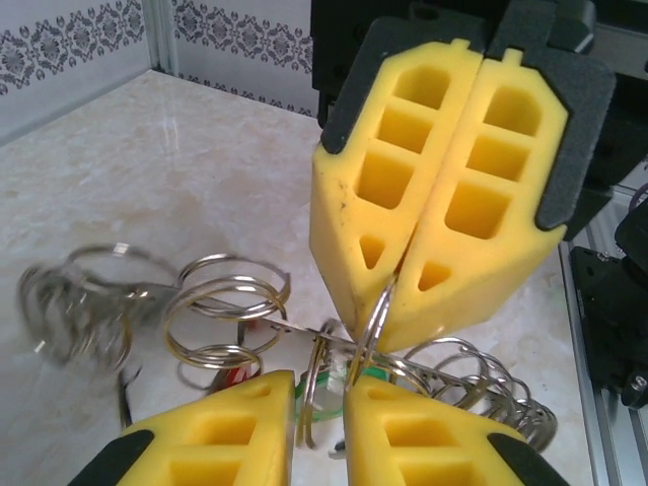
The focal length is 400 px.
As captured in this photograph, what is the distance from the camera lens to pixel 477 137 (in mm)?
80

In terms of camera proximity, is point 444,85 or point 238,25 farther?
point 238,25

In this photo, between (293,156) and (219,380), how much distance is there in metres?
0.350

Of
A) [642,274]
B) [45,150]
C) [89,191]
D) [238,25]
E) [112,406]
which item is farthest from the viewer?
[238,25]

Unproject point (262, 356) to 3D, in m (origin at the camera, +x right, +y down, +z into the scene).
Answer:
(-0.053, 0.098, 0.342)

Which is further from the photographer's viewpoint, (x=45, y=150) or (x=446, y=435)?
(x=45, y=150)

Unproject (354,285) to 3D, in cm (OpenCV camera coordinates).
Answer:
(0.6, 0.8, 7.5)

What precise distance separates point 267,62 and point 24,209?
46.9 cm

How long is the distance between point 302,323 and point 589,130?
0.318m

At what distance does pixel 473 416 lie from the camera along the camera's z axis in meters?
0.071

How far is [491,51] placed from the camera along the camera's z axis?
0.085m

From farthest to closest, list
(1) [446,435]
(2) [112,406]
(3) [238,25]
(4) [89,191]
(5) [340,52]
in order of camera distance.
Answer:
1. (3) [238,25]
2. (4) [89,191]
3. (2) [112,406]
4. (5) [340,52]
5. (1) [446,435]

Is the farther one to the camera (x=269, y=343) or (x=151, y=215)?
(x=151, y=215)

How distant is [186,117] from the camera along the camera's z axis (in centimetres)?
61.4

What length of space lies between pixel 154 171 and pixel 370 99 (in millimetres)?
480

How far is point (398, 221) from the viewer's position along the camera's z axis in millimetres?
77

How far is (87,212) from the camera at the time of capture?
0.435 metres

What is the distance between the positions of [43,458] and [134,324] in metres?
0.113

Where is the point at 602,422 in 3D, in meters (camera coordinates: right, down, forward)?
(0.241, 0.155, 0.344)

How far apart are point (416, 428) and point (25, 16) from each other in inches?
27.13

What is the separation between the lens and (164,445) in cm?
6.0

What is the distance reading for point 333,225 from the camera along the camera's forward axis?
3.07 inches

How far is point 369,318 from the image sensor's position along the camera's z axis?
72mm
